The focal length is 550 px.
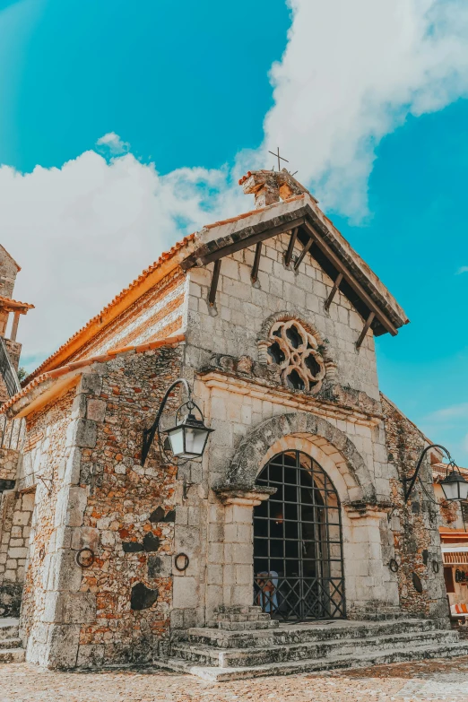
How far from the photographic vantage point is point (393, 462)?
1015 cm

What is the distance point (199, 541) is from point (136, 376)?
2.25 meters

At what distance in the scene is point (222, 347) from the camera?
827cm

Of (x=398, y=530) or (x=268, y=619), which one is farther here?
(x=398, y=530)

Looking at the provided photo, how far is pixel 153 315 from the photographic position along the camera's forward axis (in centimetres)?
906

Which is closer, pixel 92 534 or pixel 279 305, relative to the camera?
pixel 92 534

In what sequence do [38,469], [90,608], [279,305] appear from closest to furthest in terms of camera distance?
[90,608], [38,469], [279,305]

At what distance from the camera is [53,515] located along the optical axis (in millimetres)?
6574

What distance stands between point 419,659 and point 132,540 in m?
3.96

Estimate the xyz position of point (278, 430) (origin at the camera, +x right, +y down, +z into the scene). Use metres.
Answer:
(0.65, 1.17, 8.14)

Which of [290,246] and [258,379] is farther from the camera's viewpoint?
[290,246]

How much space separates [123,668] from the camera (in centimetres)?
591

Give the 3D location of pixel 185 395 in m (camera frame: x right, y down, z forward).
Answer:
(-0.66, 0.60, 7.48)

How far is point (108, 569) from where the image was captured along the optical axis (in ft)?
20.5

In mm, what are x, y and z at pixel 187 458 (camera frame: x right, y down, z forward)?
(-505, 1176, 6062)

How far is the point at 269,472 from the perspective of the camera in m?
8.69

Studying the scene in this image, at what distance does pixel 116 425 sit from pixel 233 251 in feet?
11.2

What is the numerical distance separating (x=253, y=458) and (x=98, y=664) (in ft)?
9.95

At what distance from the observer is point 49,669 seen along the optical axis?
5.68m

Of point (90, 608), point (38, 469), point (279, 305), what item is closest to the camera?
point (90, 608)

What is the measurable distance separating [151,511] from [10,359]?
919 centimetres

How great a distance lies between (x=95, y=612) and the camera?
6.02 meters

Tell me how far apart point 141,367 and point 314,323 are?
3820 mm
